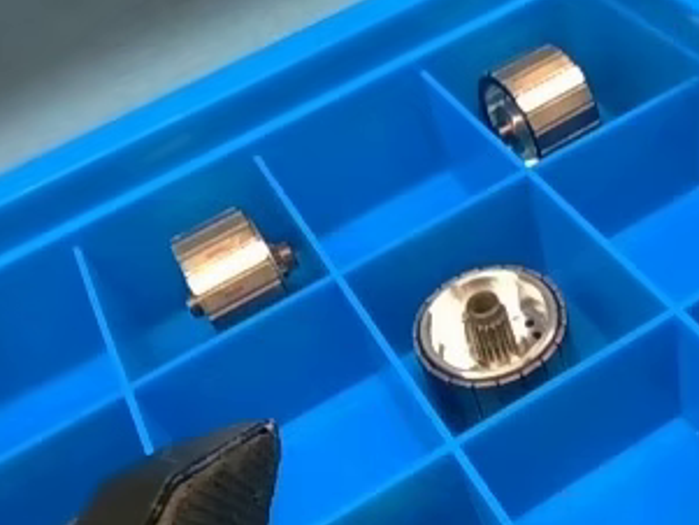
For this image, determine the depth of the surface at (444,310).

Approx. 8.2 in

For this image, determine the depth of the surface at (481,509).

Approx. 6.8 in

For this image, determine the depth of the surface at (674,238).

Approx. 9.1 in

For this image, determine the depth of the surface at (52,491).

Approx. 8.3 in

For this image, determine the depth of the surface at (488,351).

Approx. 7.8 in

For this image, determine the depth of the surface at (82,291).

Approx. 9.8 in

